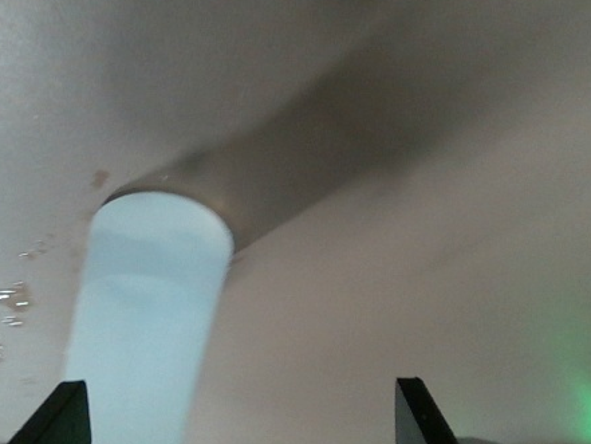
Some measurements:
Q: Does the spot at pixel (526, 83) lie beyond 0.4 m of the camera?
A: No
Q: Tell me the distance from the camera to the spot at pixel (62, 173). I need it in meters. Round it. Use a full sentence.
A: Relative to the camera, the spot at pixel (62, 173) sits at a depth of 0.23 m.
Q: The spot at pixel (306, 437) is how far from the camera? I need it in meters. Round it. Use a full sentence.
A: The spot at pixel (306, 437) sits 0.51 m from the camera.
